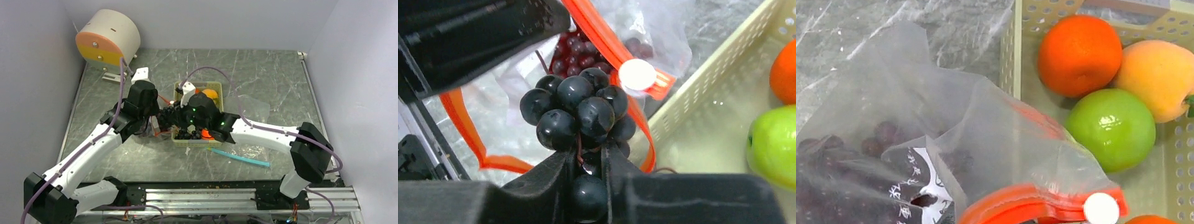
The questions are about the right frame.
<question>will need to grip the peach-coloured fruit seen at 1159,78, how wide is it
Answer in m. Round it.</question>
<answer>0.07 m.</answer>
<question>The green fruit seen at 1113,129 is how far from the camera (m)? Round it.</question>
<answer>0.30 m.</answer>
